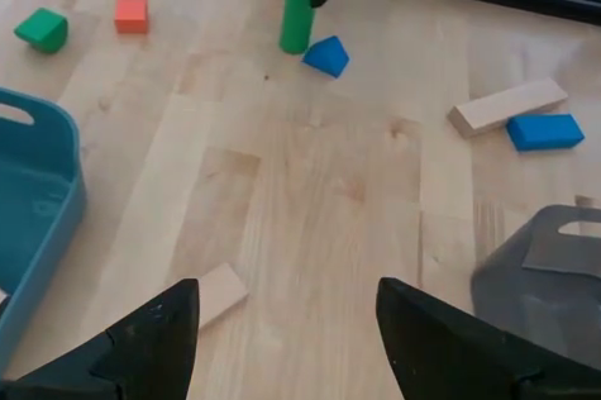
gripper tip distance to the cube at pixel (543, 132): 38.9 centimetres
